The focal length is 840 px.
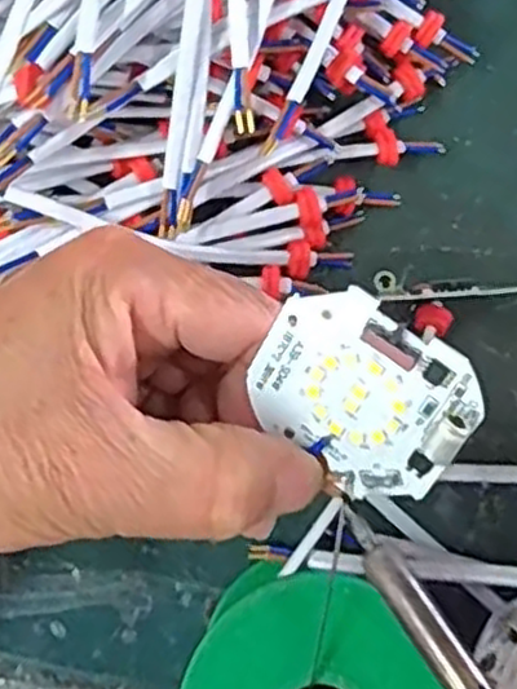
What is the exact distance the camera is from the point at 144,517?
0.600ft

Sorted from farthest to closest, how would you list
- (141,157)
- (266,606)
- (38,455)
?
(141,157)
(266,606)
(38,455)

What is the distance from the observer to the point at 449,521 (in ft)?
0.971

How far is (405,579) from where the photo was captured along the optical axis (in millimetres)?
188

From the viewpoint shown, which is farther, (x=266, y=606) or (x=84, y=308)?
(x=266, y=606)

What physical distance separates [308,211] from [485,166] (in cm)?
7.3

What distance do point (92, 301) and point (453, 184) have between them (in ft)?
0.544

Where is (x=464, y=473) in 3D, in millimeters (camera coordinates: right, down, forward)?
(67, 39, 289)

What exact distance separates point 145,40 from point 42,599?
18.5 cm

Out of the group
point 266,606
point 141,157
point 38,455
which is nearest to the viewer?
point 38,455

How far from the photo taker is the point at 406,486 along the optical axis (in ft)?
0.654

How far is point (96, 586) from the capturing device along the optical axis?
0.300 m

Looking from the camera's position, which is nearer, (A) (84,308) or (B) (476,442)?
(A) (84,308)

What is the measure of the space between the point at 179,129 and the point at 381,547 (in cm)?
14.0

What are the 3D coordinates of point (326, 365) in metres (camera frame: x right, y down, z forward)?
(0.015, 0.004, 0.193)

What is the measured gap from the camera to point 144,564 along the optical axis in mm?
300

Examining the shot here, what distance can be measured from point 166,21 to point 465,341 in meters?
0.151

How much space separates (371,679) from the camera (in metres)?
0.227

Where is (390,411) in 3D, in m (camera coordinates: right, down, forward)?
(0.029, 0.013, 0.192)

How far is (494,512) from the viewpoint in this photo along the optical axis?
29.5 centimetres

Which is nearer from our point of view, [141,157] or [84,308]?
[84,308]

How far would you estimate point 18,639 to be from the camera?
0.982 ft
